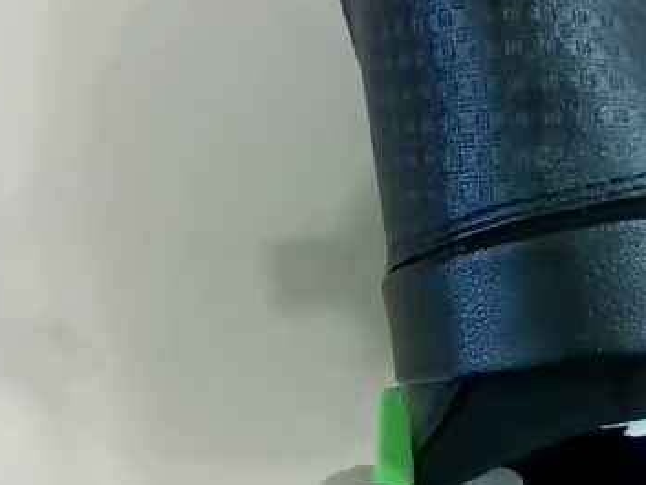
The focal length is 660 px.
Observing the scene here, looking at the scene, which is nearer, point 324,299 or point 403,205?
point 403,205

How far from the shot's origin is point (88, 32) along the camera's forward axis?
0.224 m

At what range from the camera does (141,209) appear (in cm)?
24.5

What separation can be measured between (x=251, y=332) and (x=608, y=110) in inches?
7.40

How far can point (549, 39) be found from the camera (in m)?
0.094

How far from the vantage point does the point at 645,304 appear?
90 millimetres

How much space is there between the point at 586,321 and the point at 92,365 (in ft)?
0.749

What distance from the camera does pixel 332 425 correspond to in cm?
27.1

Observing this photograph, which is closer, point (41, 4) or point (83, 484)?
point (41, 4)

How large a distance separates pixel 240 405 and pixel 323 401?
0.035 meters

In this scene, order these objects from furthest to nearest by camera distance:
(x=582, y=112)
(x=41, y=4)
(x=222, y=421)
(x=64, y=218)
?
1. (x=222, y=421)
2. (x=64, y=218)
3. (x=41, y=4)
4. (x=582, y=112)

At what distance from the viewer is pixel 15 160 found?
0.242 meters

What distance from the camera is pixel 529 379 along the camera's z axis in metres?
0.100

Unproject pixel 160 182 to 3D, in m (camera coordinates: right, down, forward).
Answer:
(-0.061, -0.022, 0.241)

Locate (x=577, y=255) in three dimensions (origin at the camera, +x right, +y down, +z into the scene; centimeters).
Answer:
(3.7, 0.2, 9.2)

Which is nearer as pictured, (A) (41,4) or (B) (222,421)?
(A) (41,4)

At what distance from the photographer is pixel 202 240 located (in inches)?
9.74

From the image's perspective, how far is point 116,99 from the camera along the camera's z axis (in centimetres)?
23.2

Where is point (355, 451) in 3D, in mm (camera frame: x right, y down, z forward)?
(13, 89, 274)

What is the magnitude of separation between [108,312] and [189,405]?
0.169 feet

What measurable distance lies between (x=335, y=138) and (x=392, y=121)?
123 mm

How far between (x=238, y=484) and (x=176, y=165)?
0.144 metres

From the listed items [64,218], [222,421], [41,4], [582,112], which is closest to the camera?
[582,112]
